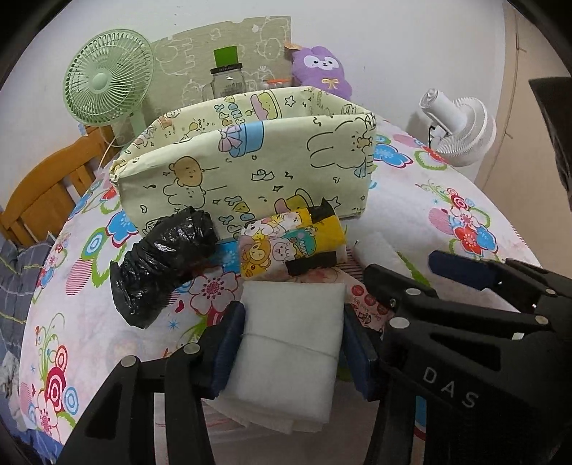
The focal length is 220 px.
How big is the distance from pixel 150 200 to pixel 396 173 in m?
0.276

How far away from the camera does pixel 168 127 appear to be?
21.9 centimetres

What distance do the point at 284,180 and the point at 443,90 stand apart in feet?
3.093

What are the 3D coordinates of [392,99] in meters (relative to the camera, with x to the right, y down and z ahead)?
(0.366, -0.476, 0.614)

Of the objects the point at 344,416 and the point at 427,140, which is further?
the point at 427,140

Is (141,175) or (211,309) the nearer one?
(141,175)

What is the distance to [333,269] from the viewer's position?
153 mm

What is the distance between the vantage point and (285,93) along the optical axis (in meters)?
0.235

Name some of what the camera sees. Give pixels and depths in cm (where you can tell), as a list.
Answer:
- pale yellow cartoon-print fabric box [247, 166]: 13.9 cm
- green lid [226, 56]
- yellow cartoon-print pack [290, 243]: 14.5 cm
- wooden chair [40, 191]
- green fan [107, 83]

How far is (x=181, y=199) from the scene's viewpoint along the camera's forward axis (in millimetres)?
145

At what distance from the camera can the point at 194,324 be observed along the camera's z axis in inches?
5.49

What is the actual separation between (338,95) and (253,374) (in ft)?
1.841

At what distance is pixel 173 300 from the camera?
0.154 metres

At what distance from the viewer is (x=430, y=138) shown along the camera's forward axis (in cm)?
57.5

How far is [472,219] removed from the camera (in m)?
0.193

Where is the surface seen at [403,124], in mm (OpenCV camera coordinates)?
(441, -420, 690)

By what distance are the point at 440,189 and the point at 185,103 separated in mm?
634

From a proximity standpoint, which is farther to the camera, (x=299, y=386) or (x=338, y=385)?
(x=338, y=385)
